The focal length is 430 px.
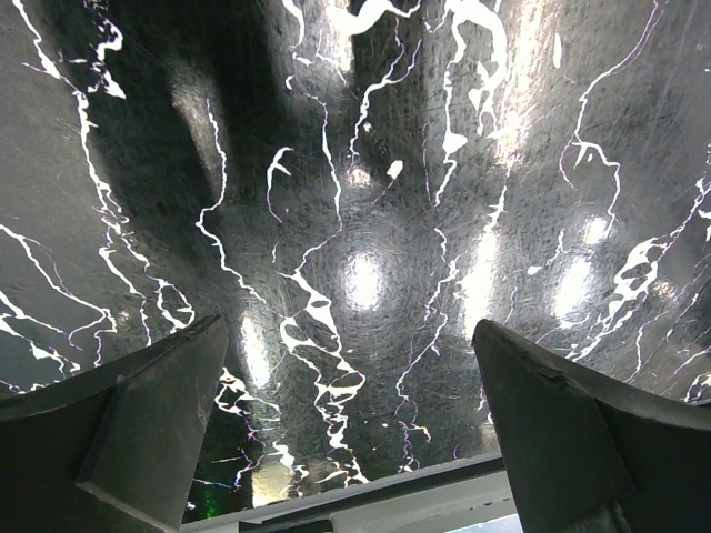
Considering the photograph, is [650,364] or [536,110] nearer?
[536,110]

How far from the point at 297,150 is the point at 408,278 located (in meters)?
0.074

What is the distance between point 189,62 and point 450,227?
0.342ft

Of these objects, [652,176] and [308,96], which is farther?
[652,176]

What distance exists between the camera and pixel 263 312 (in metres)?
0.177

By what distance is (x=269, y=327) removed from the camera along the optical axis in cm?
18.3

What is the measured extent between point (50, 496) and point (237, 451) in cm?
20.1

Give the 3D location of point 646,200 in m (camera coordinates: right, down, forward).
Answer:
(0.121, -0.029, 0.180)

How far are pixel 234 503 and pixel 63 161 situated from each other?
0.260 meters

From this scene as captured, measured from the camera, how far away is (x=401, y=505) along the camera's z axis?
36.2 cm

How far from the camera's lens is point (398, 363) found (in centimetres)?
22.2

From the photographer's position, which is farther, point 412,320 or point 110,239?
point 412,320

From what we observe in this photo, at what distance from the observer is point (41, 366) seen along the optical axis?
17.1cm

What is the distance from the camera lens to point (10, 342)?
160 millimetres

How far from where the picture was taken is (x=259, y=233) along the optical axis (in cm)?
15.1

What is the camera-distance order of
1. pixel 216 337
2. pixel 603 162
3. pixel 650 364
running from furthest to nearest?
pixel 650 364 → pixel 603 162 → pixel 216 337

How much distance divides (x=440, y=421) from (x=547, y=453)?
0.629 feet

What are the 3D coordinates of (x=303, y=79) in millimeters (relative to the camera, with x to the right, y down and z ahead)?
(-15, -53, 119)

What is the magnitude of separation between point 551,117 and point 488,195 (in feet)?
0.109

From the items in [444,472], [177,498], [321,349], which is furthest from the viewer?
[444,472]

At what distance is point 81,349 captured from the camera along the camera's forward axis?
16.9 cm

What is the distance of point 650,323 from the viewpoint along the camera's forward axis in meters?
0.251

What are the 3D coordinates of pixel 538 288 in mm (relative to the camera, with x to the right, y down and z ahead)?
(86, 8, 205)
